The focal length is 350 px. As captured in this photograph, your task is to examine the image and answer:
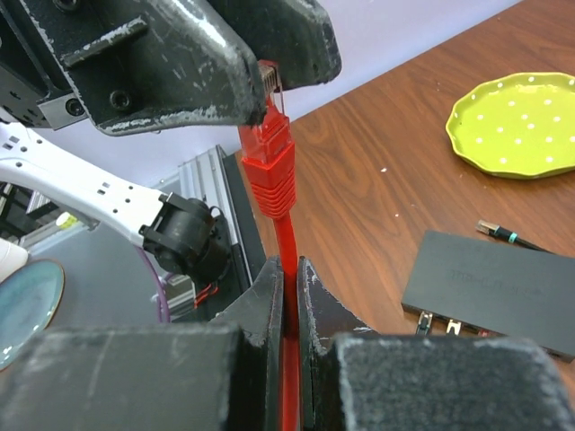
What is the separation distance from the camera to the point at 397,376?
0.101 feet

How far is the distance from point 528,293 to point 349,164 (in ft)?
1.017

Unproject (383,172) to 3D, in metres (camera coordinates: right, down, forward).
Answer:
(0.134, -0.073, 0.535)

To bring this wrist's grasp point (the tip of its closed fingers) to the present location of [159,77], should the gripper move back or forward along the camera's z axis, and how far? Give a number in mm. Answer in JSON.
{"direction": "back", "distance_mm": 62}

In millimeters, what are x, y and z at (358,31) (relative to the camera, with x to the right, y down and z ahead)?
(114, -342, 634)

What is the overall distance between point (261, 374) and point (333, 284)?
0.418 meters

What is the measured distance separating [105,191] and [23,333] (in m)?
0.388

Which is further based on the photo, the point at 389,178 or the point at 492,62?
the point at 492,62

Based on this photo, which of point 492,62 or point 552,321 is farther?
point 492,62

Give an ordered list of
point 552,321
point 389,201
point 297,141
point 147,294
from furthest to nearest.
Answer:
point 297,141 → point 147,294 → point 389,201 → point 552,321

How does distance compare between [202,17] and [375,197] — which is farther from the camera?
[375,197]

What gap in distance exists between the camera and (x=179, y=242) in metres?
0.421

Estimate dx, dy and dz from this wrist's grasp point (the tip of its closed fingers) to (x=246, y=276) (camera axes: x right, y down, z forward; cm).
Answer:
(-6.9, 6.2, 36.7)

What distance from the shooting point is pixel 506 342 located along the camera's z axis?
33 mm

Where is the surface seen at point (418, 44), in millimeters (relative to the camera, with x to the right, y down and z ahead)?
(239, -342, 679)

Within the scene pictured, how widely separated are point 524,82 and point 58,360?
63.8cm

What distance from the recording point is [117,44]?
0.098m

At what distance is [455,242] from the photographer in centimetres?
40.6

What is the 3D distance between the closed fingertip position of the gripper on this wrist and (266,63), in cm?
8.7

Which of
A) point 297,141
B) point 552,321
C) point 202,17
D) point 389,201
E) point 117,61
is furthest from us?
point 297,141

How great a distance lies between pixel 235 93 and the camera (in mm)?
65

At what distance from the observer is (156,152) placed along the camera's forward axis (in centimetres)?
70.0

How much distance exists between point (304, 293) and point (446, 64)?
0.656 meters

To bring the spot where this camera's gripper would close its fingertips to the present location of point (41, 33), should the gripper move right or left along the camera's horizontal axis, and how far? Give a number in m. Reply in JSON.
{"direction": "left", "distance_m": 0.072}

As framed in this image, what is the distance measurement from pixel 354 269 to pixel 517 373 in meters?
0.437

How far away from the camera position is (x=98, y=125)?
0.368 ft

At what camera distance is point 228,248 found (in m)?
0.543
